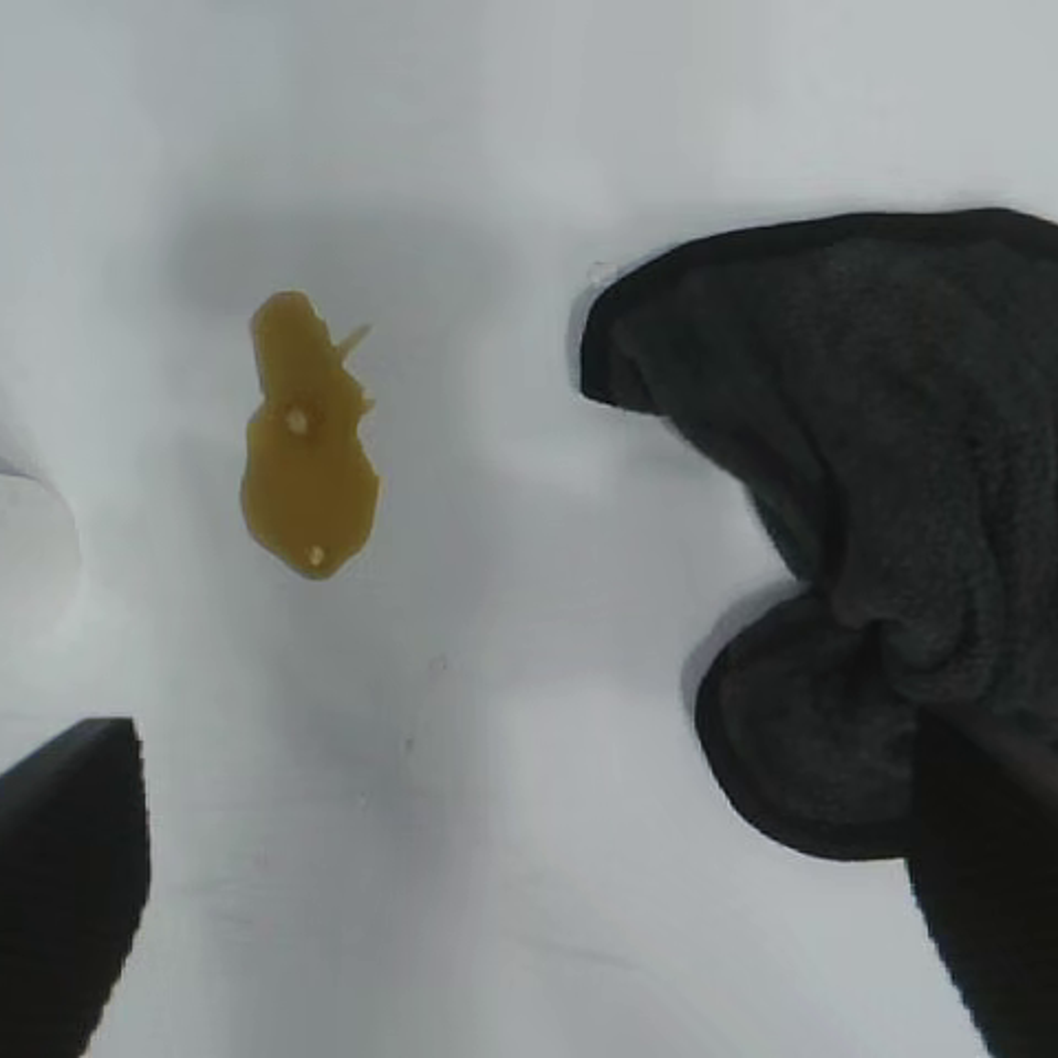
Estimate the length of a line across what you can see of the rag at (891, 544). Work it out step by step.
Actual size ≈ 14.6 cm
Edges: (891, 214), (891, 858)
Size in the image = 858 - 214 = 644 px
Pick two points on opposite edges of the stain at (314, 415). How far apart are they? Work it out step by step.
Actual size ≈ 7.1 cm
Edges: (304, 576), (321, 320)
Size in the image = √((321 - 304)² + (576 - 320)²) = 257 px
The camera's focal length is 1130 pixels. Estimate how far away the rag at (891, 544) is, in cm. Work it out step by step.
Depth = focal length × actual size / size in the image = 1130 × 14.6 / 644 = 25.6 cm
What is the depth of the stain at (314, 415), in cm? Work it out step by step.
Depth = focal length × actual size / size in the image = 1130 × 7.1 / 257 = 31.2 cm
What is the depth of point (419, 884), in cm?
29.6
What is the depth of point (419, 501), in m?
0.303
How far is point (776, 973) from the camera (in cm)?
26.6
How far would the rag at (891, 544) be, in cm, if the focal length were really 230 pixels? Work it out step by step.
Depth = focal length × actual size / size in the image = 230 × 14.6 / 644 = 5.2 cm
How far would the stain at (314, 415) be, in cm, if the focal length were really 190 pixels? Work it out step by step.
Depth = focal length × actual size / size in the image = 190 × 7.1 / 257 = 5.2 cm
